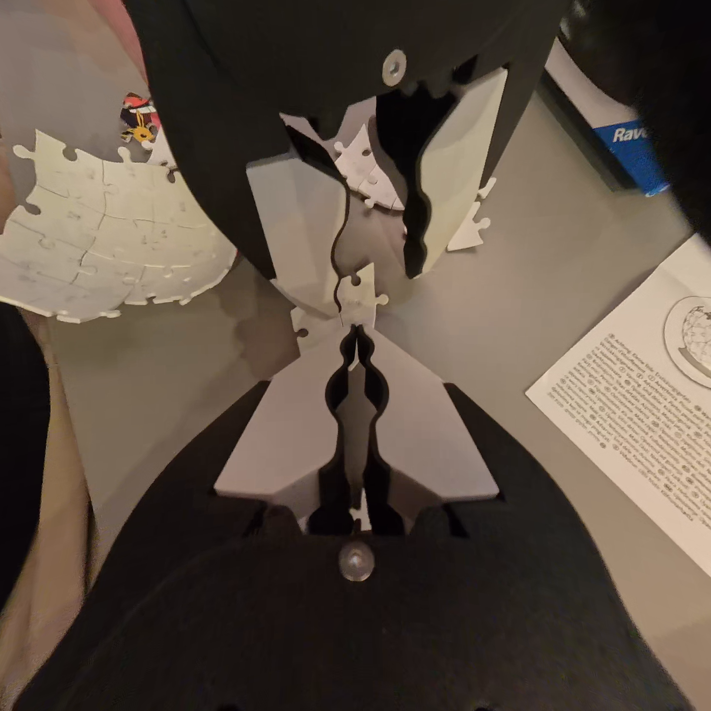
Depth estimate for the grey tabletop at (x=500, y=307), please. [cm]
16.3
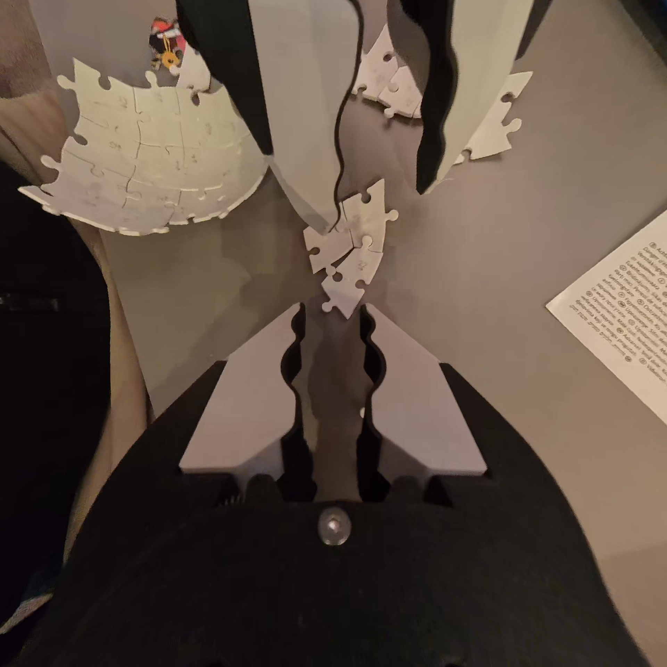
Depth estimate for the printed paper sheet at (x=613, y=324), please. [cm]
13.5
